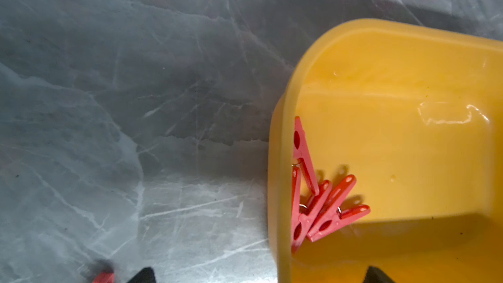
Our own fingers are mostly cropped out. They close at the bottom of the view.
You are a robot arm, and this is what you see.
Query: Gripper needs to face the yellow plastic storage tub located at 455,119. What's the shift across and up/down? Measure in cm.
Result: 17.4 cm to the right and 2.2 cm up in the gripper frame.
Query: Is the red plastic clothespin located at 302,220 located at the right of the gripper, in this picture?
Result: Yes
Query: Checking: how far is the yellow plastic storage tub from my camera right now? Measure in cm.
Result: Estimated at 20.2 cm.
Query: How far must I push the gripper forward so the fingertips line up with the red plastic clothespin located at 302,220? Measure in cm.
Result: 5.7 cm forward.
